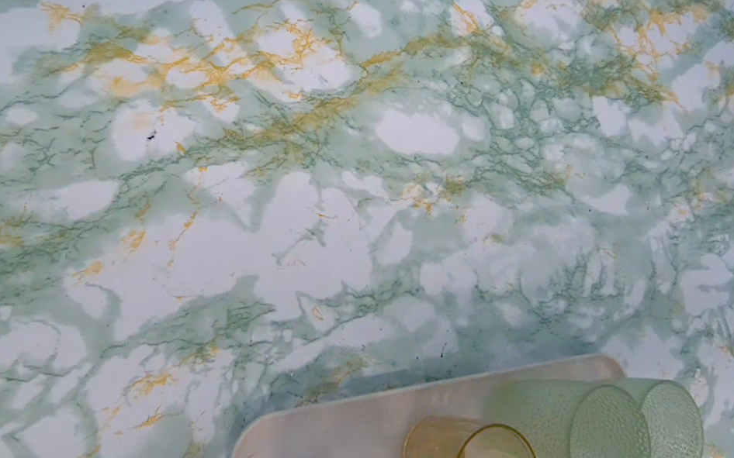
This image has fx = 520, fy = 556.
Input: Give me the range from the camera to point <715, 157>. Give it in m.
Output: ~0.655 m
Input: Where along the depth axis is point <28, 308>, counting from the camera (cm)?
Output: ~31.5 cm
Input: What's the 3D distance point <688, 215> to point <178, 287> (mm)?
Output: ~549 mm
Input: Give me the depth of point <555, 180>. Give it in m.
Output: ~0.537 m
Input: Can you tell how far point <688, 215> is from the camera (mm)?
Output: ~620 mm
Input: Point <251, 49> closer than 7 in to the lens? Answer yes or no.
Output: no
